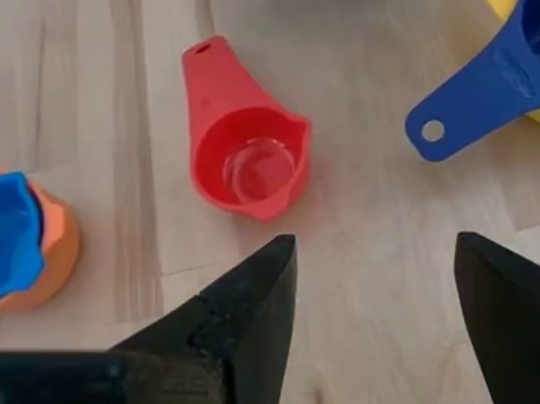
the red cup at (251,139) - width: 6.3 cm
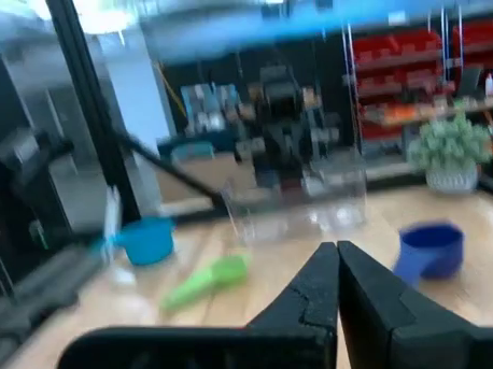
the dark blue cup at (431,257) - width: 7.1 cm
